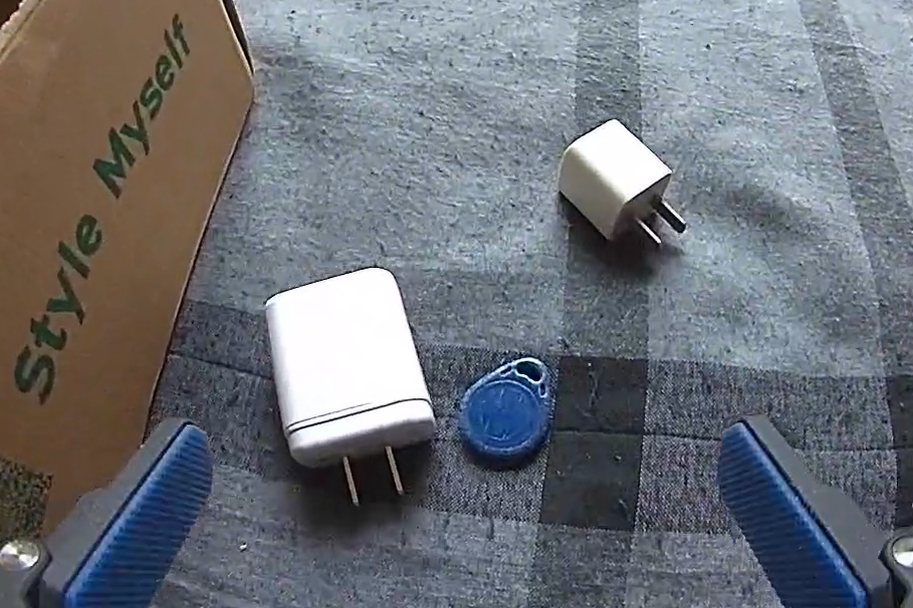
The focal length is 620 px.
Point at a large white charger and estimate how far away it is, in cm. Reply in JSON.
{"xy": [346, 361], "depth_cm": 16.9}
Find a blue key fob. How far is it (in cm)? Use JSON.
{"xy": [506, 411], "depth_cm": 17.9}
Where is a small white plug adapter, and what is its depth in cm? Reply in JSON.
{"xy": [617, 181], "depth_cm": 19.9}
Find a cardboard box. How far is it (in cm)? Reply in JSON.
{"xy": [79, 191], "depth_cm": 14.0}
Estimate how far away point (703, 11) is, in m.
0.27
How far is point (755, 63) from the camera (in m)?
0.25
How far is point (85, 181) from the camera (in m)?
0.14
